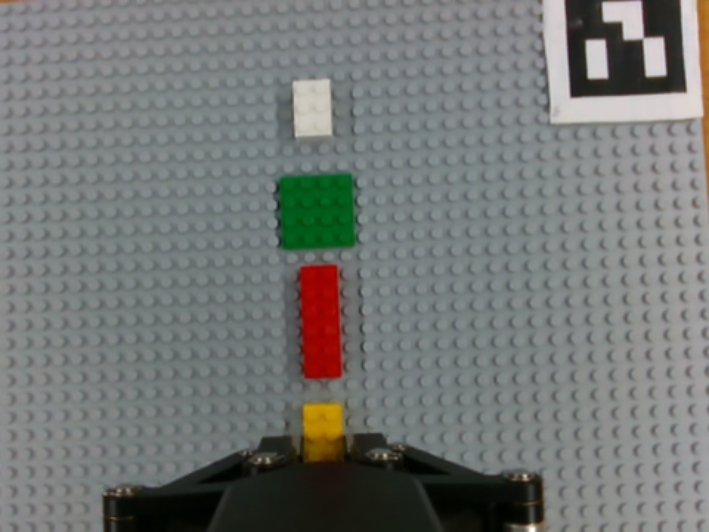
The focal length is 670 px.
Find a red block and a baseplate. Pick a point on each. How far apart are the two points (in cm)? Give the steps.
Red block: at (316, 275), depth: about 28.1 cm
Baseplate: at (74, 294), depth: about 29.3 cm
Difference across the image: about 10.7 cm
Depth difference = 29.3 - 28.1 = 1.2 cm
Distance = sqrt(difference across the image^2 + depth difference^2) = sqrt(10.7^2 + 1.2^2) = 10.8 cm
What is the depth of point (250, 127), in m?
0.29
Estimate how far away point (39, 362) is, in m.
0.29
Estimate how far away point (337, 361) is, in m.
0.28
